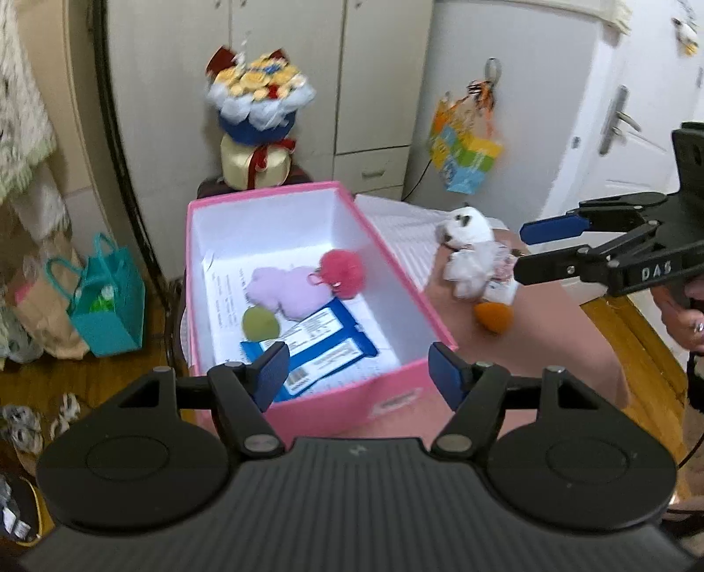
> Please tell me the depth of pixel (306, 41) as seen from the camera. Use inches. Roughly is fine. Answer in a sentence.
From where the picture was taken, pixel (306, 41) is about 31 in away.
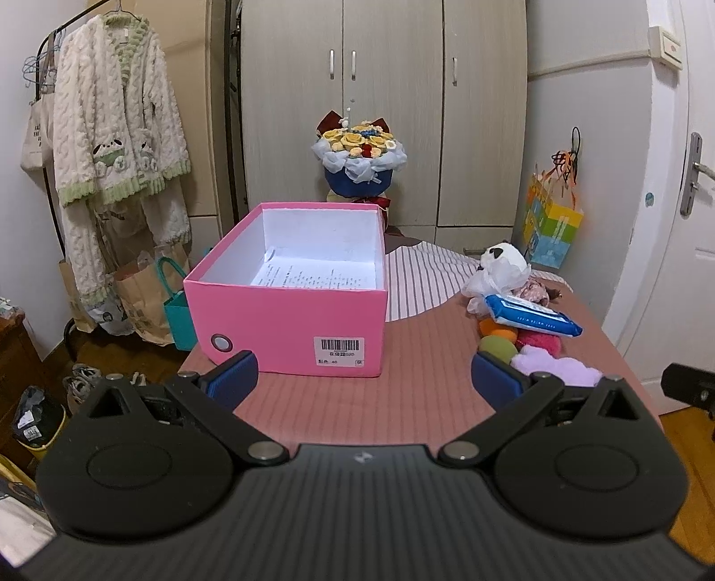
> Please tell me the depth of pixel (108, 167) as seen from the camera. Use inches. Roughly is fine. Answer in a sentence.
From where the picture was taken, pixel (108, 167) is about 29 in away.
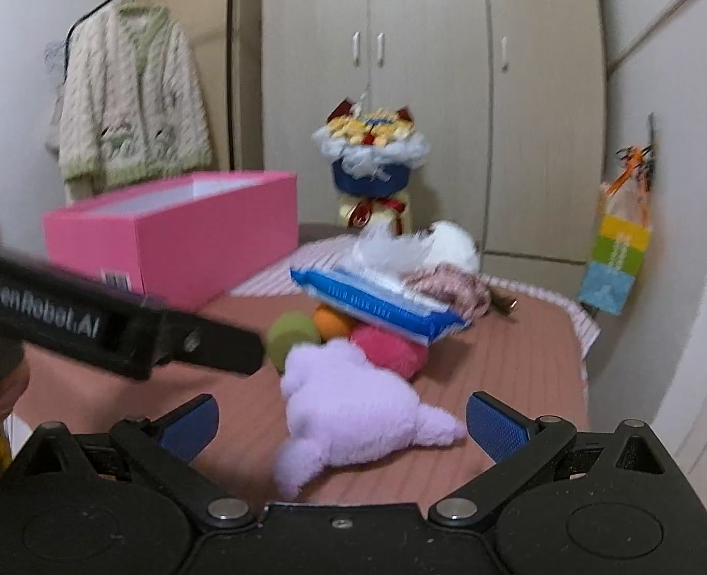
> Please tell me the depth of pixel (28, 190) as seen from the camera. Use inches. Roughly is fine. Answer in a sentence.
From where the picture was taken, pixel (28, 190) is about 45 in away.
